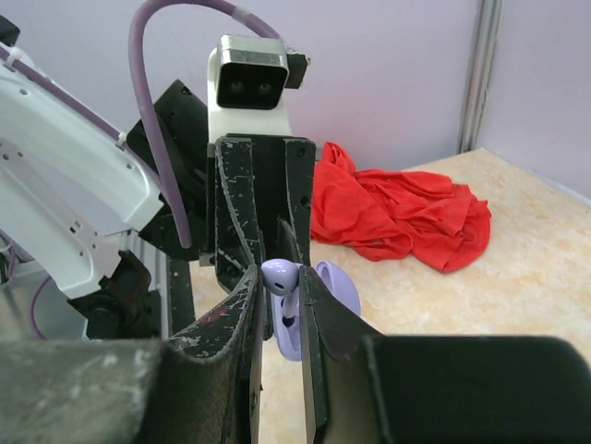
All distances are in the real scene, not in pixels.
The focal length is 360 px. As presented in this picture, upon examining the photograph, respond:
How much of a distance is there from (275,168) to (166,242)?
162mm

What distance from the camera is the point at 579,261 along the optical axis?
543 mm

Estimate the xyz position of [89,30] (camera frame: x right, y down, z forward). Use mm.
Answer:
(-316, -297, 549)

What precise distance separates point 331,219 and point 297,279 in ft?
1.625

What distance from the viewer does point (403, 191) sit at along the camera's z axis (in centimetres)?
68.6

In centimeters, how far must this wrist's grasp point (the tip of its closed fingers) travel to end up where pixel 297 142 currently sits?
11.3

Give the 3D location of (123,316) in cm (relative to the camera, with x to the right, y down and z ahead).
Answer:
(-20.9, 11.1, 43.7)

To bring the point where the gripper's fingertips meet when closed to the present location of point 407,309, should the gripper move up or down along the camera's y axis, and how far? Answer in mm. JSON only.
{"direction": "down", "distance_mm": 100}

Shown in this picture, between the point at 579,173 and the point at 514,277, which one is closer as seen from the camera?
the point at 514,277

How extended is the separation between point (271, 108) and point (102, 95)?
1.607 ft

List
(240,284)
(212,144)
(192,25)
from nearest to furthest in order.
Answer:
(240,284) → (212,144) → (192,25)

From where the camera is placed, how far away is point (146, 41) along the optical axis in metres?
0.576

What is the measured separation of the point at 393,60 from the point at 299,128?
23.0 centimetres

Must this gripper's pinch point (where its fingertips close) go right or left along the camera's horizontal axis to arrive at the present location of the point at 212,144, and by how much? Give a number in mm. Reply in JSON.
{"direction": "left", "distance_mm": 50}

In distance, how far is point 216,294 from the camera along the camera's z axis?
1.911ft

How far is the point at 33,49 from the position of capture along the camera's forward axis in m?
0.541

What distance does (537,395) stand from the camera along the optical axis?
0.103 feet

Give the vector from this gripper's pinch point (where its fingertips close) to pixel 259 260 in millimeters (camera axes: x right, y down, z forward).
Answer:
(-17, 0, 58)

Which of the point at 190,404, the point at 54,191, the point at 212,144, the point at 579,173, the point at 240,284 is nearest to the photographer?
the point at 190,404

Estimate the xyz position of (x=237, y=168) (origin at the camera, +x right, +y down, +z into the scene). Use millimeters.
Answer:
(-35, -34, 223)

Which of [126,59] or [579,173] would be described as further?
[579,173]

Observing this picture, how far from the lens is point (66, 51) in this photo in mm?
553

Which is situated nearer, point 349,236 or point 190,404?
point 190,404

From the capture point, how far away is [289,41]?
638 mm

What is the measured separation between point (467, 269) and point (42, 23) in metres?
0.737

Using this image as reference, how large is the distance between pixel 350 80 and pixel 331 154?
0.490 ft

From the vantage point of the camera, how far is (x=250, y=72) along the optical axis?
0.212 m
